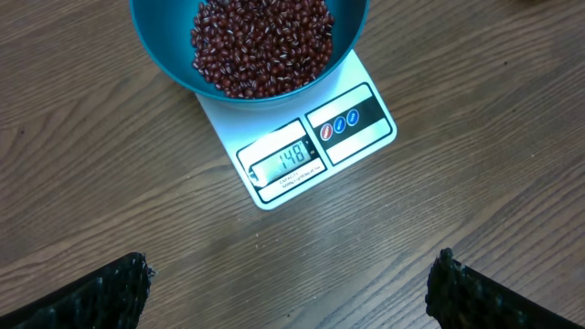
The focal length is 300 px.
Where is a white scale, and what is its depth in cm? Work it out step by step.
Position in the image: (293, 143)
Edge pixels: (228, 155), (370, 79)
Size in pixels = √((370 − 228)² + (155 − 79)²) = 161 px
Real size ≈ 15.1 cm
Distance from the camera = focal length × real size ÷ size in pixels = 300 × 15.1 ÷ 161 = 28.1 cm
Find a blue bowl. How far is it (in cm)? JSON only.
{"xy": [161, 16], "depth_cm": 22.9}
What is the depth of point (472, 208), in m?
0.290
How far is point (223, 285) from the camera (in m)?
0.280
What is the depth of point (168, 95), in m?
0.301
